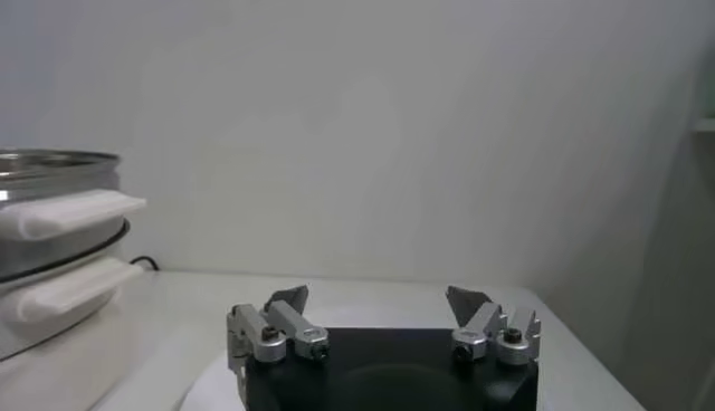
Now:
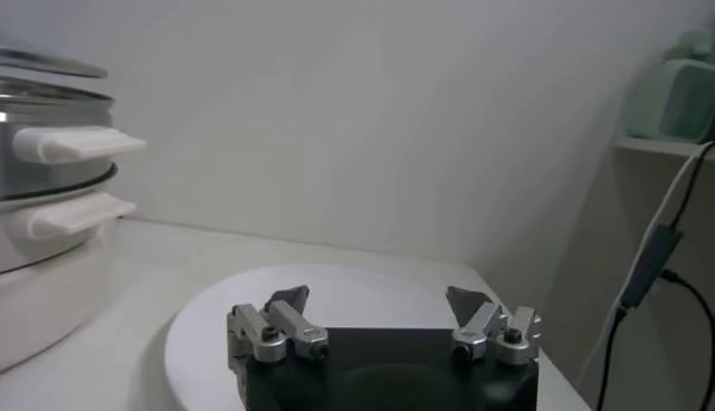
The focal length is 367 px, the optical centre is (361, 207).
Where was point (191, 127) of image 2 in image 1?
[215, 171]
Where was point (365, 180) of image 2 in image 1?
[399, 206]
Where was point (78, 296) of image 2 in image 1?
[92, 370]
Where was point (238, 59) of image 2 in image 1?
[254, 97]
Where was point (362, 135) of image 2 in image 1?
[390, 159]
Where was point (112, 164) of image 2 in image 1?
[124, 224]
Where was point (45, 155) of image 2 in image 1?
[28, 232]
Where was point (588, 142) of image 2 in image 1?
[656, 135]
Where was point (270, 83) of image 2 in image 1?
[289, 116]
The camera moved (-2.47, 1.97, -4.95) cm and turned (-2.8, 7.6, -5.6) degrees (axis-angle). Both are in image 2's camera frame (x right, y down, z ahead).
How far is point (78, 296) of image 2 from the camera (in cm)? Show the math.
In image 1: (92, 370)
Lens distortion: small
Corrected for the turn = (92, 370) rotated by (2.8, -7.6, 5.6) degrees = (-1, 335)
Parallax in x = -1 - 78 = -79 px
Pixels from centre = -1 - 361 = -362 px
Depth = (focal length × move right - pixels from centre × move ahead) / parallax = (367 × (-2.47) - (-362) × (-4.95)) / (-79) = (-906.49 - 1791.9) / (-79) = -2698.39 / (-79) = 34.2 cm
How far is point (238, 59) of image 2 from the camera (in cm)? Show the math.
In image 1: (254, 97)
Lens distortion: small
Corrected for the turn = (254, 97) rotated by (2.8, -7.6, 5.6) degrees = (210, 58)
Parallax in x = 210 - 238 = -28 px
Pixels from centre = 210 - 361 = -151 px
Depth = (focal length × move right - pixels from centre × move ahead) / parallax = (367 × (-2.47) - (-151) × (-4.95)) / (-28) = (-906.49 - 747.45) / (-28) = -1653.94 / (-28) = 59.1 cm
